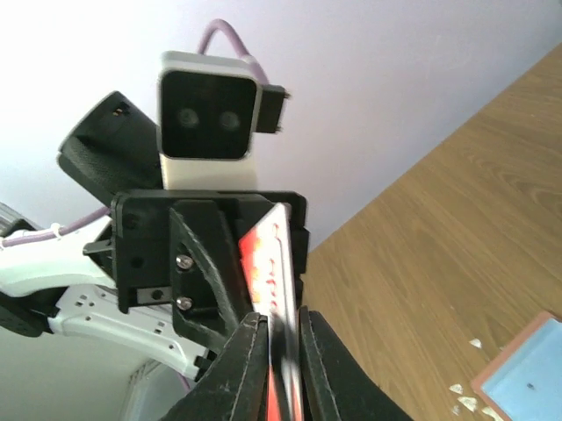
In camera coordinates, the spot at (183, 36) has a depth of 537 mm.
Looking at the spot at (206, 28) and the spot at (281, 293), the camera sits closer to the spot at (281, 293).
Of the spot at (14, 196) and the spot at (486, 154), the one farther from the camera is the spot at (14, 196).
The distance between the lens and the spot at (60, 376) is 898 mm.
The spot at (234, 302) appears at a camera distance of 114 mm.
